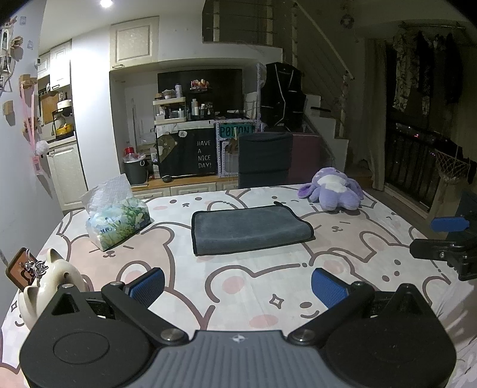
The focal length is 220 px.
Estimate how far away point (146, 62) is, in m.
1.565
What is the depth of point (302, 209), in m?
0.702
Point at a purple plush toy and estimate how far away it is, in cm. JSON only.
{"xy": [332, 189], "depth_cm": 68.6}
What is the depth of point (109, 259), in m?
0.489
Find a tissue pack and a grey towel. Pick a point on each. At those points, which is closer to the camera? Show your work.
Tissue pack: pixel (118, 218), depth ≈ 52.6 cm
Grey towel: pixel (250, 228), depth ≈ 59.3 cm
Comparison: 52.6 < 59.3
Answer: tissue pack
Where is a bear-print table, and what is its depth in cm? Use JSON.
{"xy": [238, 292], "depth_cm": 41.9}
